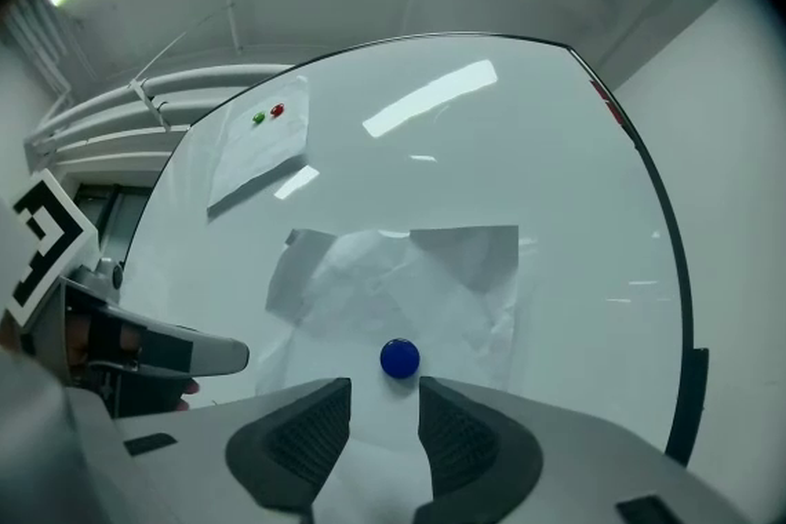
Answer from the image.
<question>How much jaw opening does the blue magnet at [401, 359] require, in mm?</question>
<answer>~29 mm</answer>
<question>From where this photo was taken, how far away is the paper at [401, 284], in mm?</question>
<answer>~164 mm</answer>
